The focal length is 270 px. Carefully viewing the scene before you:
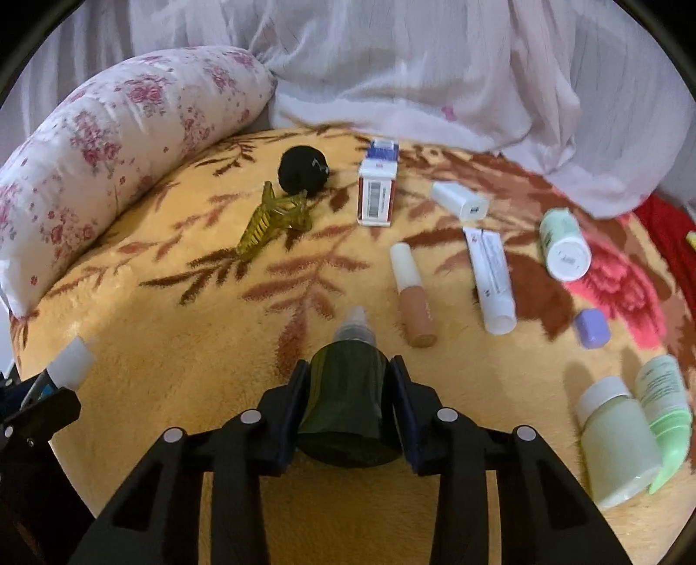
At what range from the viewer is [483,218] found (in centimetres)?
24.5

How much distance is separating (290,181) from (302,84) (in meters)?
0.404

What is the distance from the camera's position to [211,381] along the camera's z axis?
118 mm

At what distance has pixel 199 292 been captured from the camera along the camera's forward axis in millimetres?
176

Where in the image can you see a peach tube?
(413, 295)

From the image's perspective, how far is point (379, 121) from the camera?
0.416 m

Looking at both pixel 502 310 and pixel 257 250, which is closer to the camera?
pixel 502 310

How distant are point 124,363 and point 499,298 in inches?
9.74

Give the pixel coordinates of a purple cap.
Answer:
(591, 327)

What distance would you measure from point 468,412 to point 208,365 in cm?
13.9

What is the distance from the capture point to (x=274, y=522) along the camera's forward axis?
79 millimetres

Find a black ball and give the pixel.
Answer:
(302, 170)

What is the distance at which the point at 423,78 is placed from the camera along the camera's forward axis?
33.8 centimetres

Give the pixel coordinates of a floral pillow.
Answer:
[109, 157]

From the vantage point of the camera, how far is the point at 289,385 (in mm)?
95

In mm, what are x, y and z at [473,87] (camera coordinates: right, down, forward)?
(205, -359, 302)

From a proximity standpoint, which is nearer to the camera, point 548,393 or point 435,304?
point 548,393

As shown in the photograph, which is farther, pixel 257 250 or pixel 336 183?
pixel 336 183

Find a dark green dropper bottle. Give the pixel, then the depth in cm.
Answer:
(350,390), 9.0 cm

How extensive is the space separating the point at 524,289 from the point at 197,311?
25.0 cm

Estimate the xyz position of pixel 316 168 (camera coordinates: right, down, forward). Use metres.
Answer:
(-0.034, -0.136, 0.247)

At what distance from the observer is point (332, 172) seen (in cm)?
31.2
